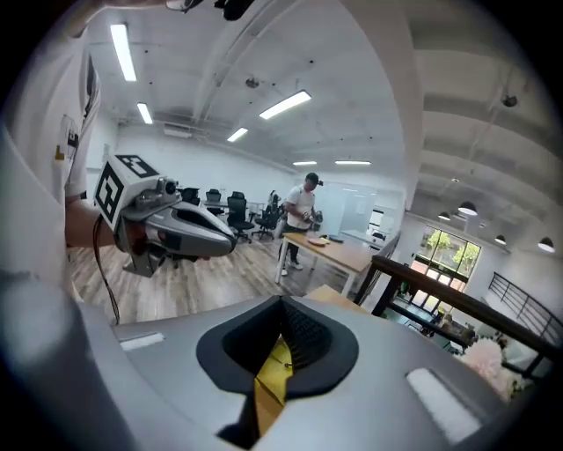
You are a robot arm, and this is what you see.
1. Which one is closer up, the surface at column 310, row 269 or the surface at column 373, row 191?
The surface at column 310, row 269.
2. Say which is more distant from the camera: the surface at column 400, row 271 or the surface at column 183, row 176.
The surface at column 183, row 176.
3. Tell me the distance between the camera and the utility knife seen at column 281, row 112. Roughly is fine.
No utility knife in this image.
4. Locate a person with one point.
column 301, row 212
